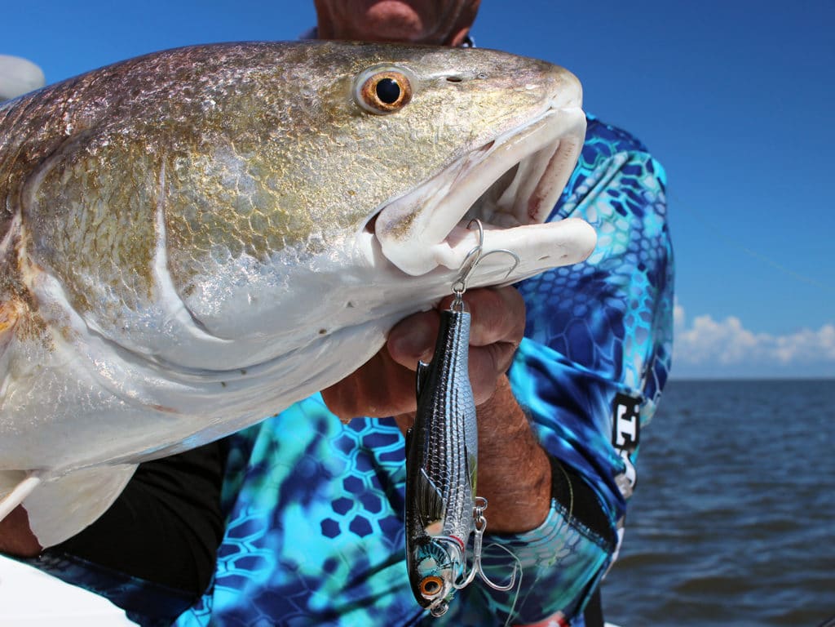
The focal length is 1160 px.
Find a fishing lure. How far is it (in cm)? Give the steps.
Pixel: (446, 464)
Edge pixels: (436, 615), (476, 220)
Span in pixels = sqrt((476 - 436)^2 + (615 - 220)^2) = 397 px
Real span: about 15.5 cm
Distance = focal length * real span / span in pixels = 1160 * 15.5 / 397 = 45.3 cm
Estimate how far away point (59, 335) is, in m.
0.486
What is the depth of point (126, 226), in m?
0.483
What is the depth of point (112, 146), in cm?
49.5
